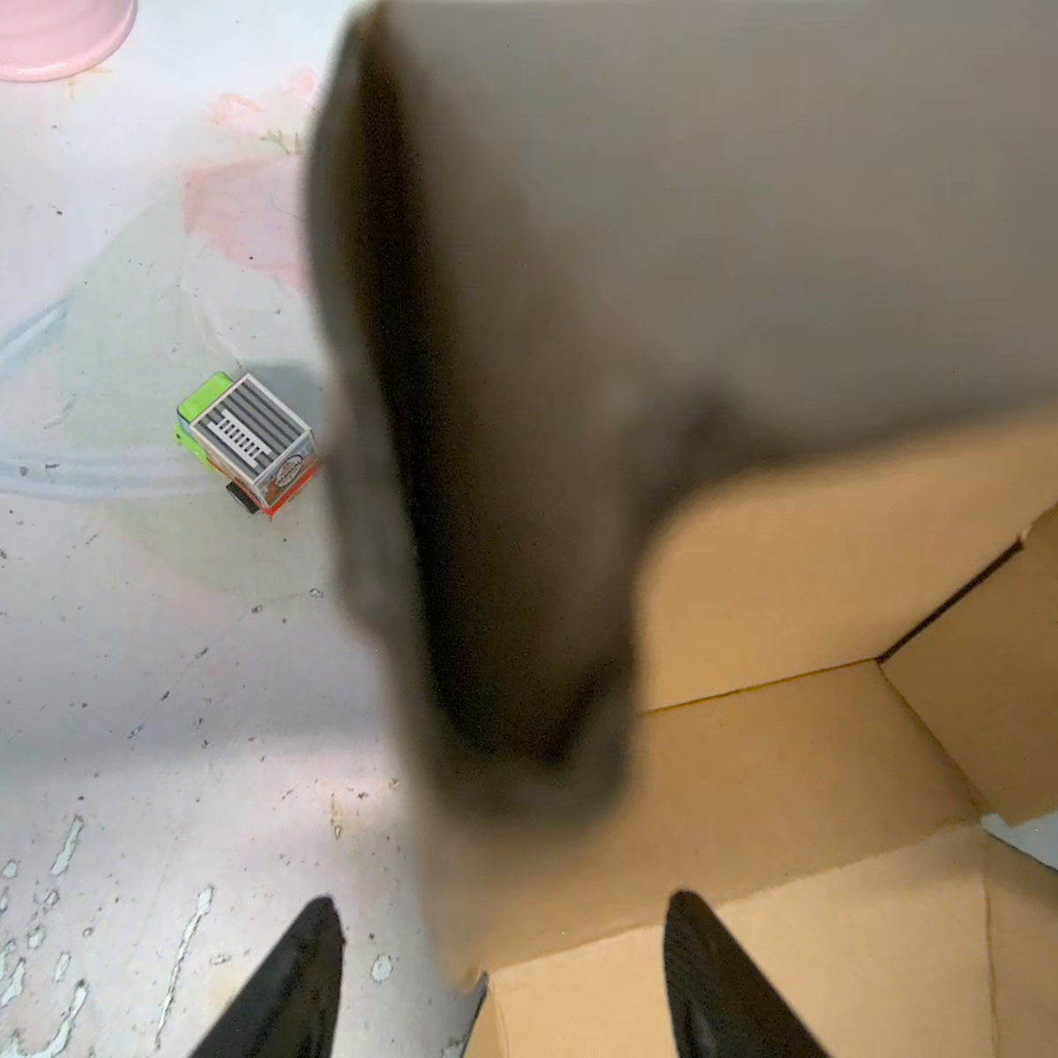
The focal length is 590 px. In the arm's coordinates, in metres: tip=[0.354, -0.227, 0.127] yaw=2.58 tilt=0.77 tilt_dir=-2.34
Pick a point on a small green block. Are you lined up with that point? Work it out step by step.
Small green block: pixel (245, 439)
Going straight down, the gripper lands at: (424, 837)
Offset right in the picture ≈ -0.065 m
Offset up in the picture ≈ 0.119 m
Picture right, in the arm's axes = (cos(yaw), sin(yaw)) = (cos(2.58), sin(2.58)) = (-0.846, 0.533)
Picture up, in the arm's axes = (-sin(yaw), cos(yaw)) = (-0.533, -0.846)
Move = offset right * picture right + offset up * picture up = -0.065 * (-0.846, 0.533) + 0.119 * (-0.533, -0.846) = (-0.008, -0.135) m
New position = tip + move = (0.354, -0.227) + (-0.008, -0.135) = (0.346, -0.362) m
Distance to move = sqrt((-0.008)^2 + (-0.135)^2) = 0.135 m
Lined up (within 0.02 m)? 0.135 >= 0.02, so no
